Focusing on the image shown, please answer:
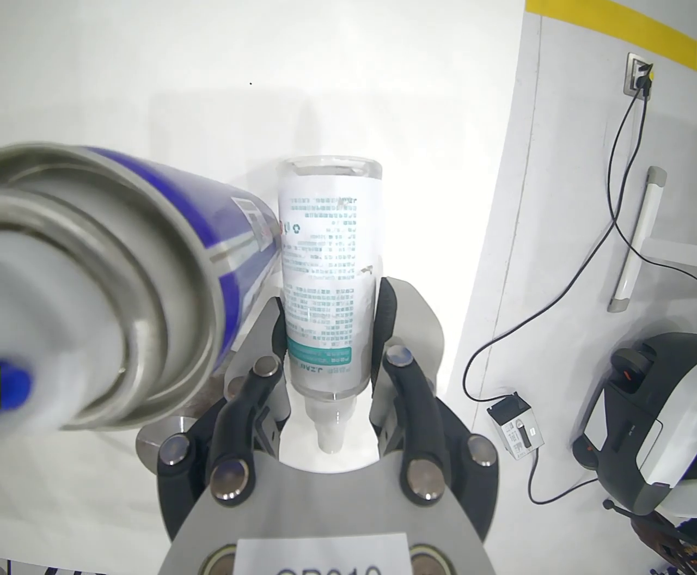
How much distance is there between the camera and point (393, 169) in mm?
120

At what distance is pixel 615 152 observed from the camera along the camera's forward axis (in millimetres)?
707

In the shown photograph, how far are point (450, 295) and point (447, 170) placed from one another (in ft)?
0.212

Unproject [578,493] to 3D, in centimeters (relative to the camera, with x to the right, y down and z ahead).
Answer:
(122.9, 105.9, 120.2)

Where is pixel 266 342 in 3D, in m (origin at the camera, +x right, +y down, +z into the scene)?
(-0.026, 0.021, 0.095)

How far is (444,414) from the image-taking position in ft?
0.250

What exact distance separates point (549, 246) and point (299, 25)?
93.5cm

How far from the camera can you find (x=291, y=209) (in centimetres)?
8.6

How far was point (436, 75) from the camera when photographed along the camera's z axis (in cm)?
10.9

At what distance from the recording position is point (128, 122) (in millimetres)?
104

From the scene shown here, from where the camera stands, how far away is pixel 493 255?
0.754 m

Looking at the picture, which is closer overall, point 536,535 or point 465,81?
point 465,81

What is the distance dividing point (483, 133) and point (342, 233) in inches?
3.70

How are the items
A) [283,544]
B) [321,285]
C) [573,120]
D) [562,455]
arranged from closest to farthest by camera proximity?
[283,544], [321,285], [573,120], [562,455]

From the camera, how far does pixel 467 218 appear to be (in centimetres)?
13.1

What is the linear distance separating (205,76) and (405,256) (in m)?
0.117

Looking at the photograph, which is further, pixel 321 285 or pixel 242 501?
pixel 321 285

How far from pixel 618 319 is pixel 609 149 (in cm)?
60.4

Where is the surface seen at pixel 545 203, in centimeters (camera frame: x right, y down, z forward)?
(60.5, -23.5, 72.7)

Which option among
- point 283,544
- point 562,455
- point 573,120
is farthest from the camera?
point 562,455

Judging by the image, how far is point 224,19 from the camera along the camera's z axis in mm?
96

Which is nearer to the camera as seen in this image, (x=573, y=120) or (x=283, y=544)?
(x=283, y=544)

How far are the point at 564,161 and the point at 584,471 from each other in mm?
1425
